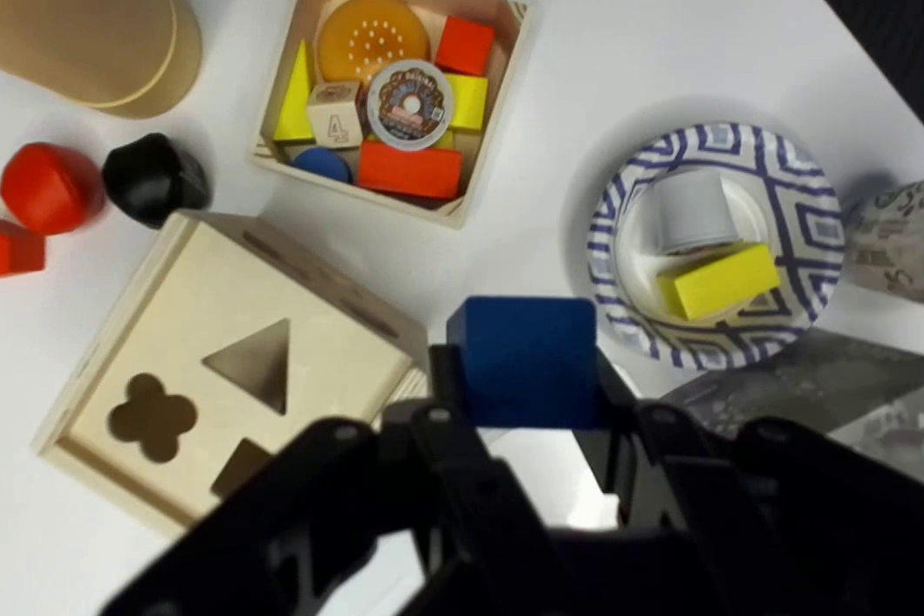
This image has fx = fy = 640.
Query: If the blue block at 523,338 and the patterned plate at 768,168 were each packed in a box cut exactly to size, which box would the patterned plate at 768,168 go into, the smaller box or the bigger box?
Result: the bigger box
Query: Would the gripper need to open wider for the patterned plate at 768,168 than for the blue block at 523,338?
Result: yes
